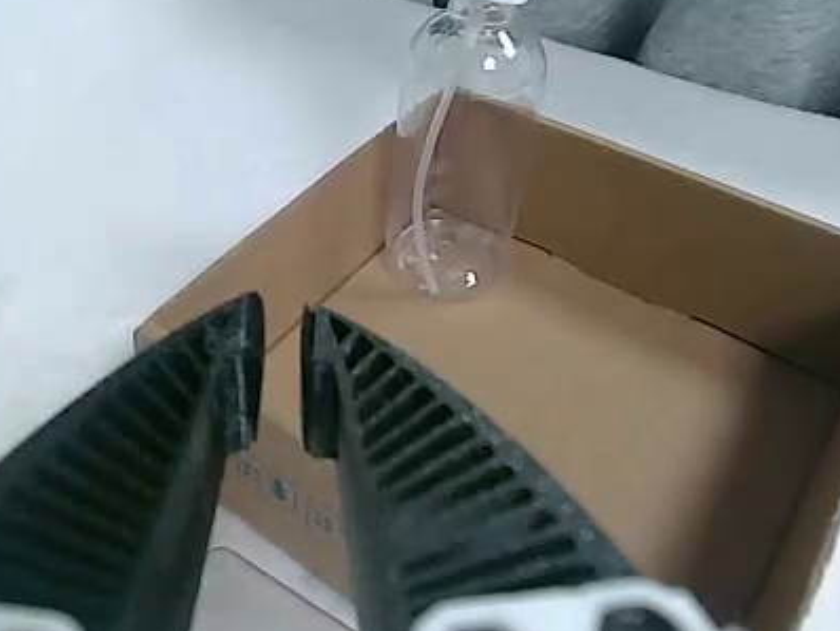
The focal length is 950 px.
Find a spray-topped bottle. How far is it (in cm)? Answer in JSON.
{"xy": [473, 83], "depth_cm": 28.9}
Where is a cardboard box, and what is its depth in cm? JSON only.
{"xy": [684, 342], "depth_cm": 33.1}
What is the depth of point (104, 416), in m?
0.111
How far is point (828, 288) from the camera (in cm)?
29.6
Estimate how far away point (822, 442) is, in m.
0.300
